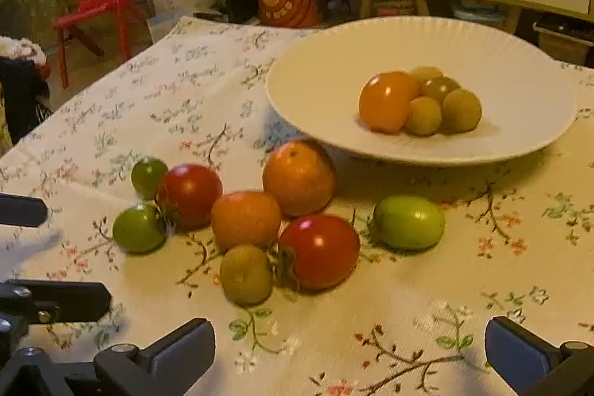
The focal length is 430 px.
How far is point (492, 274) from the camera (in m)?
0.200
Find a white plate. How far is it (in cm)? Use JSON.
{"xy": [526, 94], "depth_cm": 27.6}
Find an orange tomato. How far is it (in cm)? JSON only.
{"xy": [386, 97], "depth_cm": 25.6}
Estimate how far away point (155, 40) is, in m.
1.321
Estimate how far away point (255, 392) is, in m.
0.169
